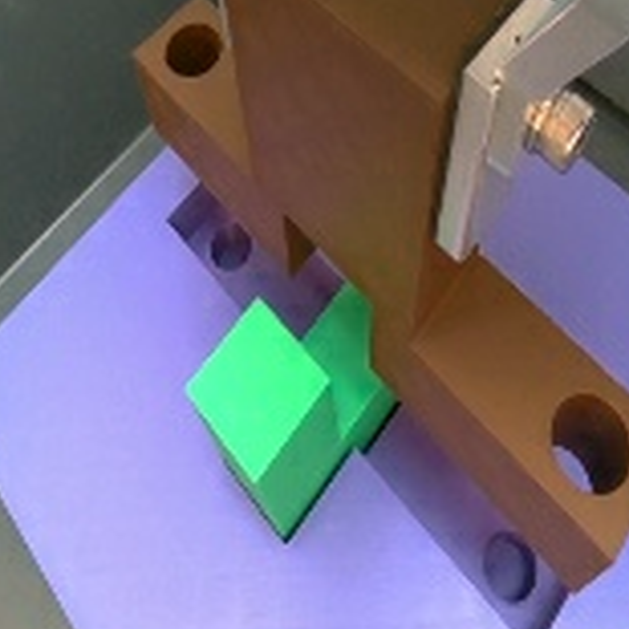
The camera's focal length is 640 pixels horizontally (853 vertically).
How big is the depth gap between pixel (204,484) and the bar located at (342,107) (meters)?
0.099
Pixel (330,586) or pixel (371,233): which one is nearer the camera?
pixel (371,233)
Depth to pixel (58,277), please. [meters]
0.263
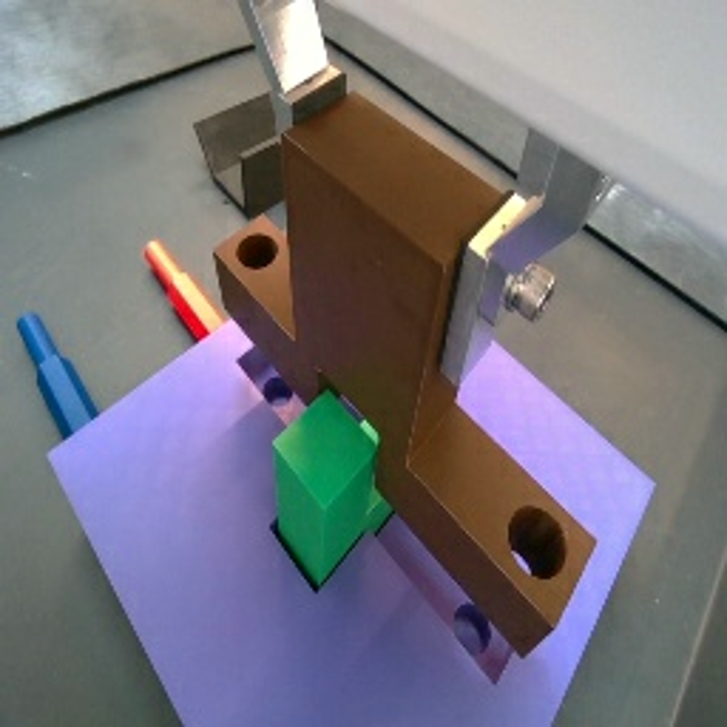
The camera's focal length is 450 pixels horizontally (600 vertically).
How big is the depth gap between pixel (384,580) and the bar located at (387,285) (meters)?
0.077
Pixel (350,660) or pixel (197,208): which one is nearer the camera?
pixel (350,660)
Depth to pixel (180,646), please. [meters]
0.185
